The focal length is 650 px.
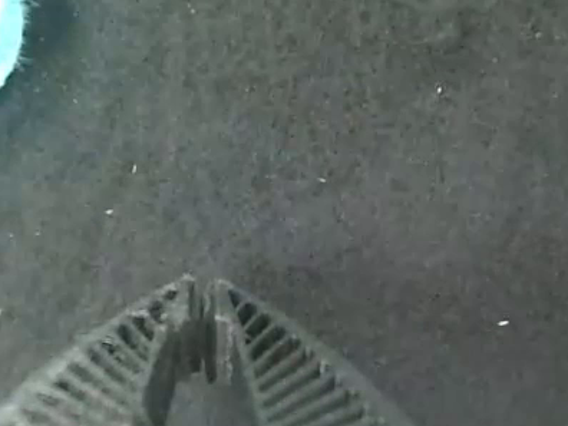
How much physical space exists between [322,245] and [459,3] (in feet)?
0.205

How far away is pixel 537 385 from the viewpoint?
145 mm

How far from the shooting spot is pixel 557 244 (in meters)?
0.147

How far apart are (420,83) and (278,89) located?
32 mm

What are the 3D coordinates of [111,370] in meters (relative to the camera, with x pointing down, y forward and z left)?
(0.025, 0.103, 0.028)

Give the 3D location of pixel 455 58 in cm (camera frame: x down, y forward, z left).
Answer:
(-3.5, 14.8, -3.8)

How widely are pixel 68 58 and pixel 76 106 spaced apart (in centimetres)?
1.1

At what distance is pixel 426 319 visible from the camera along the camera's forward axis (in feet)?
0.477

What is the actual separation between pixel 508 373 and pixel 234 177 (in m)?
0.073

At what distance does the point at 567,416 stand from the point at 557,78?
7.3 centimetres

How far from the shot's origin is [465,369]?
145mm

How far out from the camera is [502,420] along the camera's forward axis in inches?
5.69

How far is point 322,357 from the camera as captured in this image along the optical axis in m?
0.107

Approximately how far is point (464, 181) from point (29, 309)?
10.1 centimetres

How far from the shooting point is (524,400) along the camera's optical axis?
0.475 feet

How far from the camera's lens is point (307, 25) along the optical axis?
0.483 ft

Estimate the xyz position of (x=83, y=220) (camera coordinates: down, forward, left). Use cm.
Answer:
(0.2, 14.5, 4.5)

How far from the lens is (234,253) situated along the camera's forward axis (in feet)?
0.476
